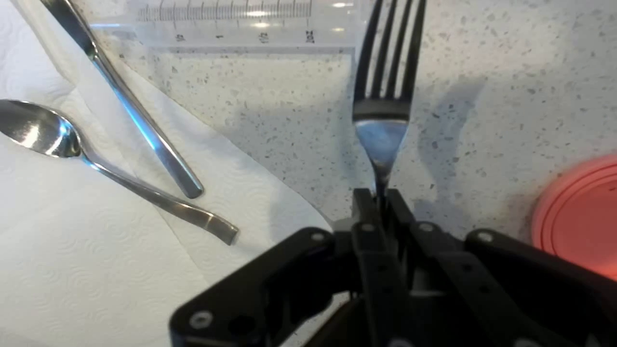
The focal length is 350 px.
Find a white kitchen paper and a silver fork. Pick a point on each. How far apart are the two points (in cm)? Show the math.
White kitchen paper: pixel (115, 260), depth ≈ 29.8 cm
Silver fork: pixel (381, 127), depth ≈ 15.8 cm
Difference across the image ≈ 21.7 cm
Depth difference = 29.8 - 15.8 = 14.0 cm
Distance = √(difference across the image² + depth difference²) = √(21.7² + 14.0²) = 25.8 cm
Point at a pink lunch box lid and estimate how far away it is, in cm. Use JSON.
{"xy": [588, 217], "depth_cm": 21.2}
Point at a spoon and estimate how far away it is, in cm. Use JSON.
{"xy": [43, 128], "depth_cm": 26.2}
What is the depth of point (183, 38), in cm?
23.2
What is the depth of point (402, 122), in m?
0.157
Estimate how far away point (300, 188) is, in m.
0.250
